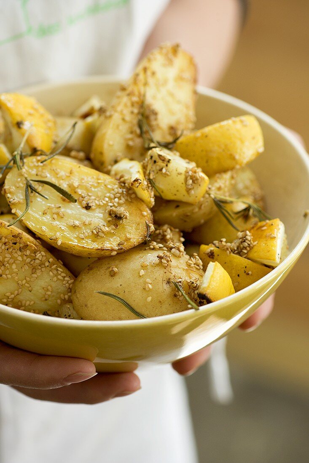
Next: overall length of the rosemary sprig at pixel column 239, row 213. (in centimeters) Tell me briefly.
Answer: I make the rosemary sprig at pixel column 239, row 213 about 3.8 cm.
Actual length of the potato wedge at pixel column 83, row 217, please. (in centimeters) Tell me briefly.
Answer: It comes to about 8.1 cm.
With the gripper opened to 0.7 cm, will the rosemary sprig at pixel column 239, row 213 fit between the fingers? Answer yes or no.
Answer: no
